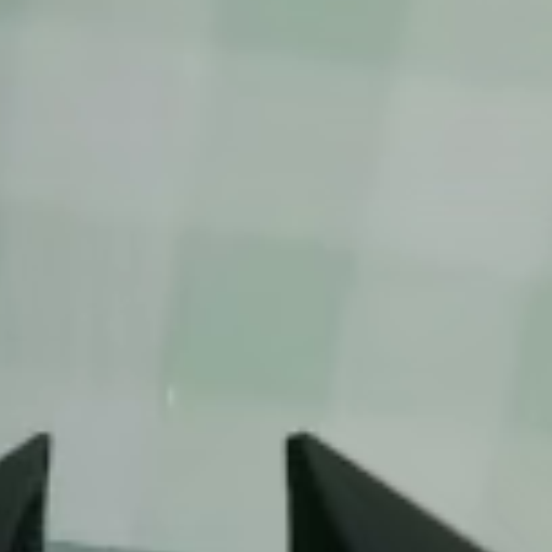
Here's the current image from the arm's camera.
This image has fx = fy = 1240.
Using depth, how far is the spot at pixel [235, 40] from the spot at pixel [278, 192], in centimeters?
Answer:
3.7 centimetres
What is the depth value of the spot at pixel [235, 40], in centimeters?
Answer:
27.6 centimetres
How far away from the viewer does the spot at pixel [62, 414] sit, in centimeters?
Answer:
29.7 centimetres
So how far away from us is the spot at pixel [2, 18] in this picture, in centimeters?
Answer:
26.7 centimetres
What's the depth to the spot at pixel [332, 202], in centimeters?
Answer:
29.1 centimetres
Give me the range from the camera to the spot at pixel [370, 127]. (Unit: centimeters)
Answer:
28.6 centimetres
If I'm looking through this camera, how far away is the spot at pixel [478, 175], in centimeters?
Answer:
29.4 centimetres
